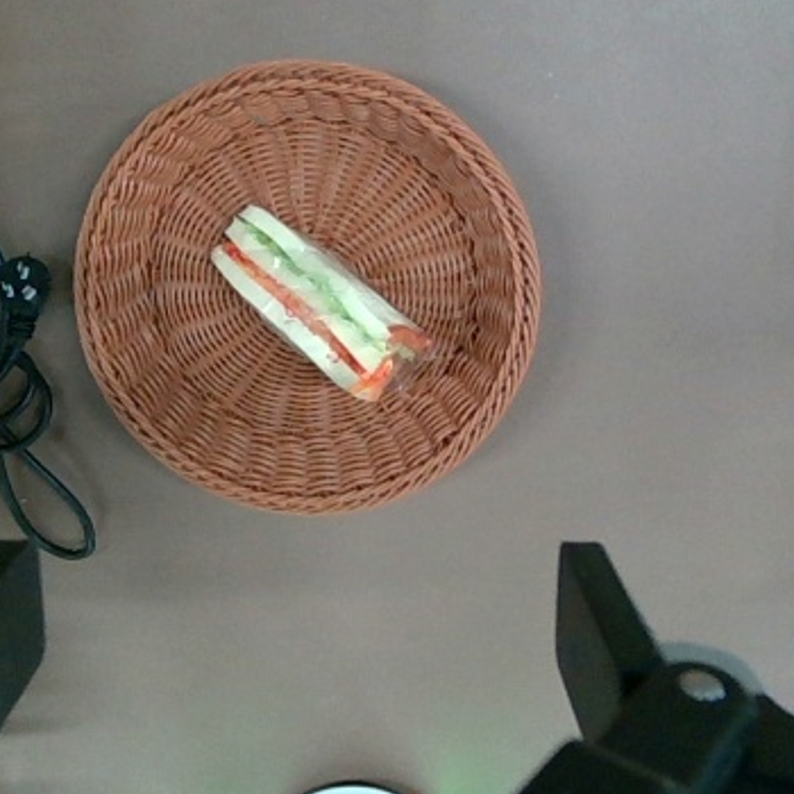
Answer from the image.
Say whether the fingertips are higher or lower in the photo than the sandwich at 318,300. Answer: lower
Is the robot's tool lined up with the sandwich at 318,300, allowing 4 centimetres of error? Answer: yes
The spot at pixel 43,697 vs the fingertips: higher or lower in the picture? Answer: lower
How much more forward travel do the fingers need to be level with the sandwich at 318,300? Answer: 34.7 centimetres
